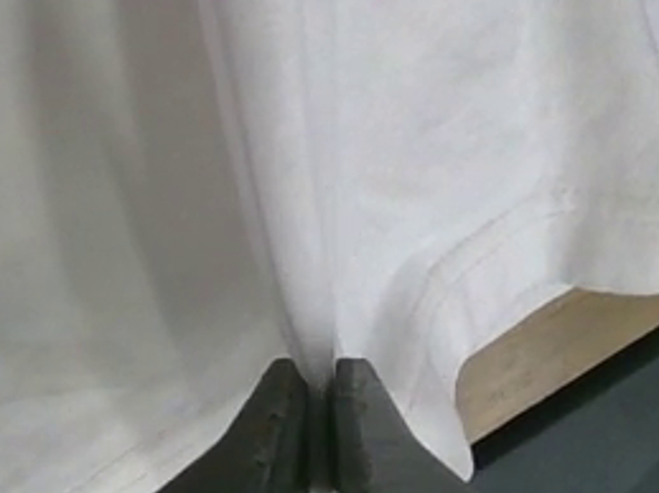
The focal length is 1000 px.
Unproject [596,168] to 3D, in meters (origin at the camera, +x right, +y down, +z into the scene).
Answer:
(0.057, -0.017, 0.214)

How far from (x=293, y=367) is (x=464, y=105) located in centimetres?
8.0

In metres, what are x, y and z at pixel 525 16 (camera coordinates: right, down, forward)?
(0.039, -0.045, 0.196)

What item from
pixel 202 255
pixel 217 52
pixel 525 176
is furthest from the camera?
pixel 525 176

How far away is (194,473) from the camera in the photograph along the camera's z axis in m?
0.097

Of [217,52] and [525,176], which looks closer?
[217,52]

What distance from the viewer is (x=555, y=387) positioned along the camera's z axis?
0.809 feet

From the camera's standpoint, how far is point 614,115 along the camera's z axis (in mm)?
210

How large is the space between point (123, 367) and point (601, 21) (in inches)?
4.55

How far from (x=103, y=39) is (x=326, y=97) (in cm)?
3.9

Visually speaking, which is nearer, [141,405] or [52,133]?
[52,133]

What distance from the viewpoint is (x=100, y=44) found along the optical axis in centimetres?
15.7

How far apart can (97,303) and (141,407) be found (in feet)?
0.072

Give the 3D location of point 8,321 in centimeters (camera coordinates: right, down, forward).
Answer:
(-5.3, 1.2, 16.3)

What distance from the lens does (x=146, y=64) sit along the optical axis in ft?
0.530

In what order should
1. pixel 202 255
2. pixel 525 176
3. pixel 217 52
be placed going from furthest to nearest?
pixel 525 176 → pixel 202 255 → pixel 217 52

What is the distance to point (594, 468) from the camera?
26.1cm

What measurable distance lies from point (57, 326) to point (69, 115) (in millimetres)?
36

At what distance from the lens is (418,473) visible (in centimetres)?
9.7

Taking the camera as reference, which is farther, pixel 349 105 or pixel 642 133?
pixel 642 133

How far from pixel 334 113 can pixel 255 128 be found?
2.6cm

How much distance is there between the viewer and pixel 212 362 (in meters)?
0.183

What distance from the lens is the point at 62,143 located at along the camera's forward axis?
15.9 centimetres
